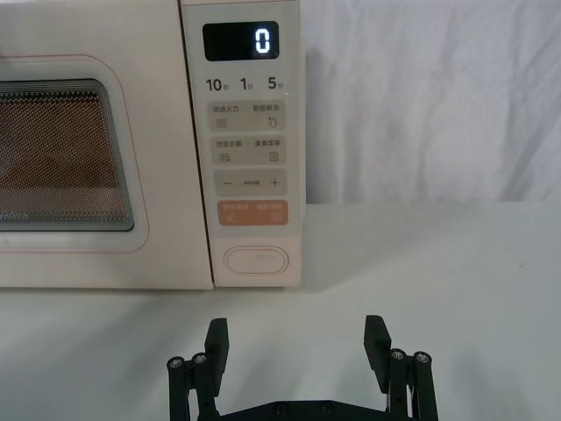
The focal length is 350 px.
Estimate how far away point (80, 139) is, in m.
0.275
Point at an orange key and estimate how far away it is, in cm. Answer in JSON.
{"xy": [254, 212], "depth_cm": 28.7}
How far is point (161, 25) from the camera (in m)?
0.235
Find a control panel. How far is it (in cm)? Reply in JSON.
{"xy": [256, 260], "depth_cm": 30.7}
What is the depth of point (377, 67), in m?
0.535
